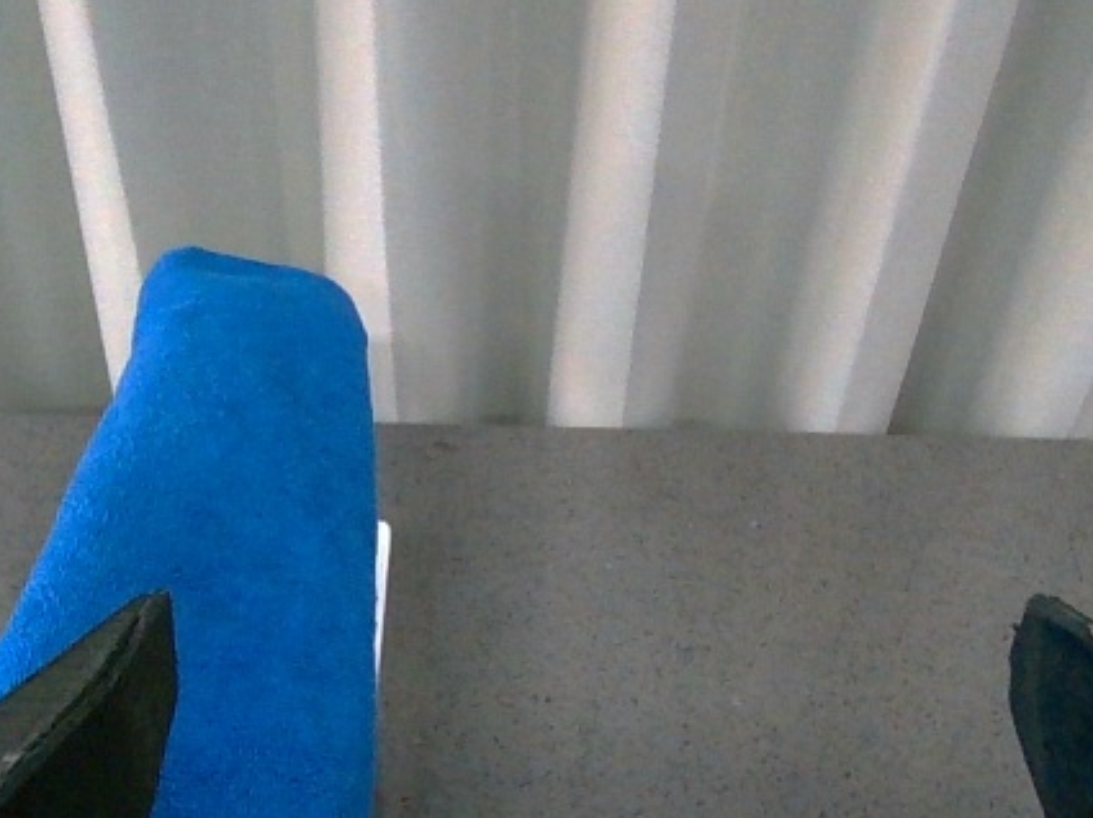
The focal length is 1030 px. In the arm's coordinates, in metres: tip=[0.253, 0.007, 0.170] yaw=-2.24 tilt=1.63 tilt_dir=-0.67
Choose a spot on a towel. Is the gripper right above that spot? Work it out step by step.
Towel: pixel (222, 484)
Spot straight below the gripper: below the image
Error right in the image ≈ -0.091 m
Error up in the image ≈ 0.210 m
Image right, in the arm's axes = (cos(yaw), sin(yaw)) = (cos(-2.24), sin(-2.24)) = (-0.620, -0.784)
Image up, in the arm's axes = (-sin(yaw), cos(yaw)) = (0.784, -0.620)
Move = error right × image right + error up × image up = -0.091 × (-0.620, -0.784) + 0.210 × (0.784, -0.620) = (0.221, -0.059) m
New position = tip + move = (0.253, 0.007) + (0.221, -0.059) = (0.474, -0.052) m
Length of the move = √(0.221² + (-0.059)²) = 0.229 m
Lined up (within 0.02 m)? 0.229 ≥ 0.02, so no
